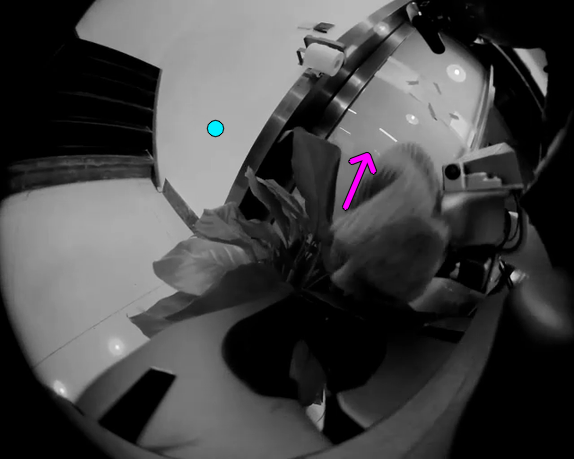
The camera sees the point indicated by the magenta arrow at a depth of 52 centimeters.
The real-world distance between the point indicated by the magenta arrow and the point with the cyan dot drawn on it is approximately 69 centimeters.
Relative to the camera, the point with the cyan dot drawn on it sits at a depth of 48 centimeters.
